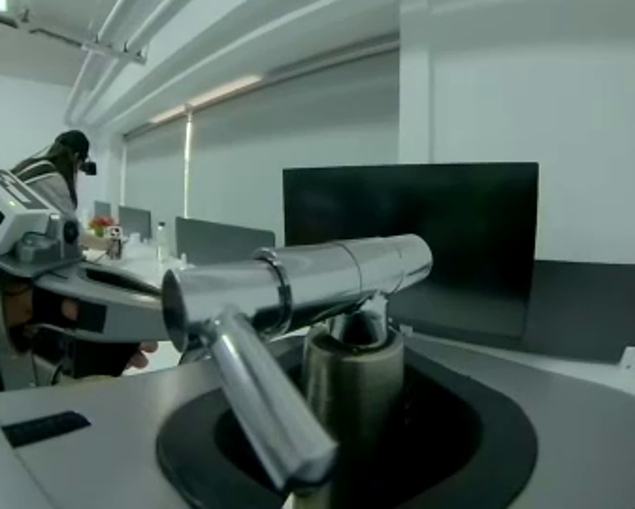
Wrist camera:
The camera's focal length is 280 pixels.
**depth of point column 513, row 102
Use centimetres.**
It's roughly 55.4 centimetres from the lens.

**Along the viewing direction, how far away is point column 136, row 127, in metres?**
Approximately 2.521 metres.

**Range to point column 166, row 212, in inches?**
Point column 166, row 212 sits about 87.1 inches away.

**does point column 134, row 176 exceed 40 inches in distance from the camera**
yes

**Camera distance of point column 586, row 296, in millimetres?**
The camera is 485 millimetres from point column 586, row 296.

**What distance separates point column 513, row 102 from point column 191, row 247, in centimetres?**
roughly 147.1 centimetres

